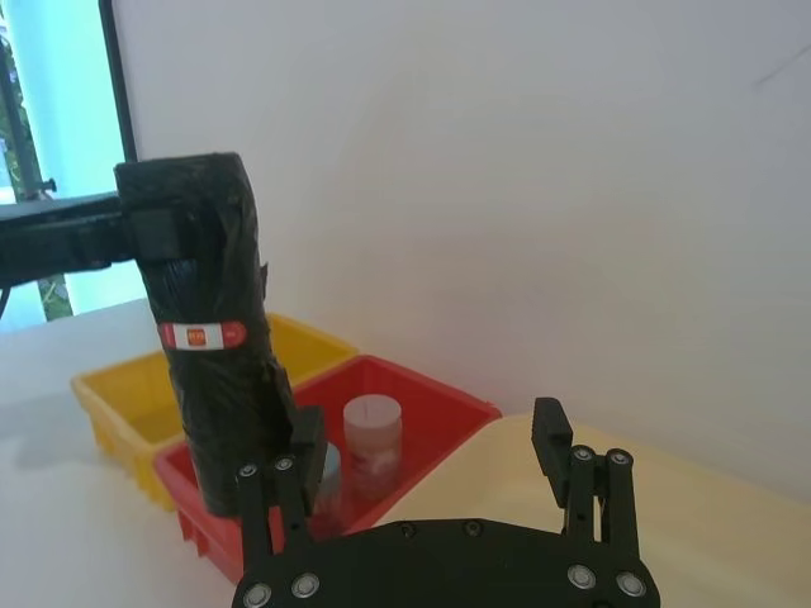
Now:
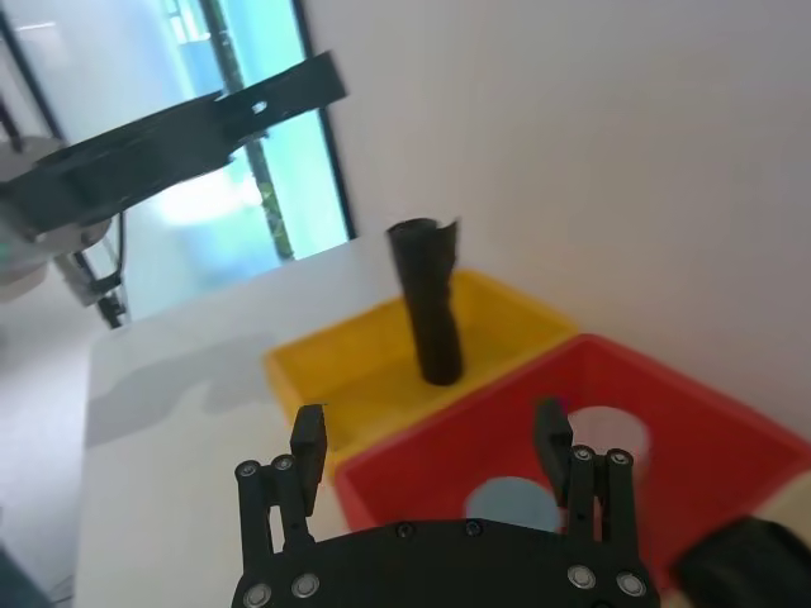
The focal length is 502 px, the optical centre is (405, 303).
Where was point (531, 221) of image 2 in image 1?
[323, 273]
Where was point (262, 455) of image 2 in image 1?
[62, 478]
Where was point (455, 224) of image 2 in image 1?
[266, 267]
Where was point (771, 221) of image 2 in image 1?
[474, 270]
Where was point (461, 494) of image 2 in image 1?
hidden
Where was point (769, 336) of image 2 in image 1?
[480, 348]
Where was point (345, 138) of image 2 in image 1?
hidden
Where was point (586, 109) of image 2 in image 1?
[362, 190]
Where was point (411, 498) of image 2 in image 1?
hidden
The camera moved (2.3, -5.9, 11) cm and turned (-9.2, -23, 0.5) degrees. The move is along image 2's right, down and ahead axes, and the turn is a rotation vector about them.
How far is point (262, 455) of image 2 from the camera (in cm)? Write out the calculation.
In image 1: (62, 478)
Lens distortion: small
With the camera's turn undone = (62, 478) rotated by (9.2, 23, -0.5) degrees = (312, 373)
Disparity in y = 373 - 455 = -82 px
Pixels from centre = 373 - 303 = 70 px
Depth = (focal length * move down - pixels from centre * move ahead) / disparity = (502 * (-5.9) - 70 * 11) / (-82) = (-2961.8 - 770) / (-82) = -3731.8 / (-82) = 45.5 cm
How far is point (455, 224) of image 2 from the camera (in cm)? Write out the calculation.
In image 1: (266, 267)
Lens distortion: small
With the camera's turn undone = (266, 267) rotated by (9.2, 23, -0.5) degrees = (470, 186)
Disparity in y = 186 - 224 = -38 px
Pixels from centre = 186 - 303 = -117 px
Depth = (focal length * move down - pixels from centre * move ahead) / disparity = (502 * (-5.9) - (-117) * 11) / (-38) = (-2961.8 - (-1287)) / (-38) = -1674.8 / (-38) = 44.1 cm
